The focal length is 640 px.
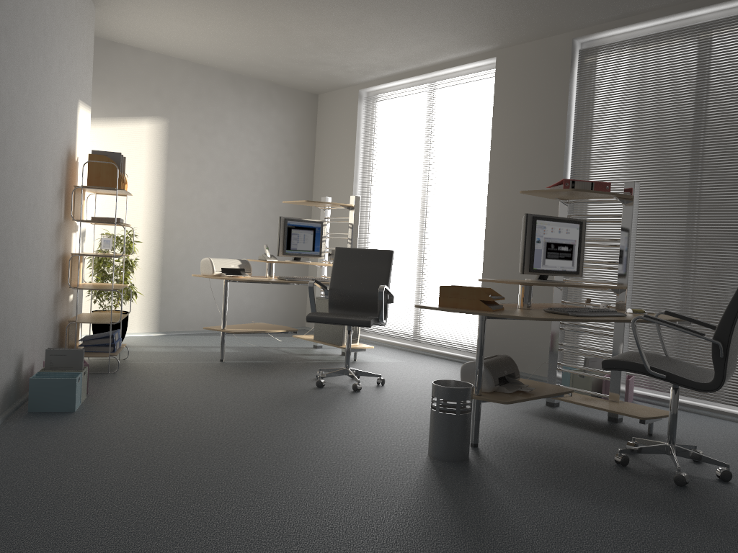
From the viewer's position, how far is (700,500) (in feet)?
9.23

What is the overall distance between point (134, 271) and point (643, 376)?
16.4ft

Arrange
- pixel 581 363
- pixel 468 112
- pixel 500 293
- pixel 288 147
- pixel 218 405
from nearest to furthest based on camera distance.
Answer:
1. pixel 218 405
2. pixel 581 363
3. pixel 500 293
4. pixel 468 112
5. pixel 288 147

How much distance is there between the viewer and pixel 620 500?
277cm

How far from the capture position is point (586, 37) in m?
5.36

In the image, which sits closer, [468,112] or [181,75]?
[468,112]

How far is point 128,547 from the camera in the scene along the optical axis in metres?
2.08

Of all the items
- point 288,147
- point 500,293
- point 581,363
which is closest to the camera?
point 581,363

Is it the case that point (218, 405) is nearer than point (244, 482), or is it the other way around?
point (244, 482)

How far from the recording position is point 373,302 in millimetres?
5012

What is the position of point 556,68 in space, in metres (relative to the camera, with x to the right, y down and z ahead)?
(1.62, -1.80, 5.53)

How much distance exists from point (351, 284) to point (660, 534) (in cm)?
306

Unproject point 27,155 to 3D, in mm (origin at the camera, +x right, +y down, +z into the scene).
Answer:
(-1975, -698, 3698)

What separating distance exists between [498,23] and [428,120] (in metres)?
1.66

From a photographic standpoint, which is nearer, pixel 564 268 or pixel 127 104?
pixel 564 268

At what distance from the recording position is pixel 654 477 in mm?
3103

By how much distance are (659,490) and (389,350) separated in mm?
4021

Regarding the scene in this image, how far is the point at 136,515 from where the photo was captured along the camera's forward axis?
233 centimetres

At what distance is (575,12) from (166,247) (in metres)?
4.61

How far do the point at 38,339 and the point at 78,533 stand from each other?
2.36m

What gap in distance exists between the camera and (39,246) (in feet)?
13.4

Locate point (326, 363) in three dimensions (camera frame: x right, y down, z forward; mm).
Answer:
(-383, 783, 5715)

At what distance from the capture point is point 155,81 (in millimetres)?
6726
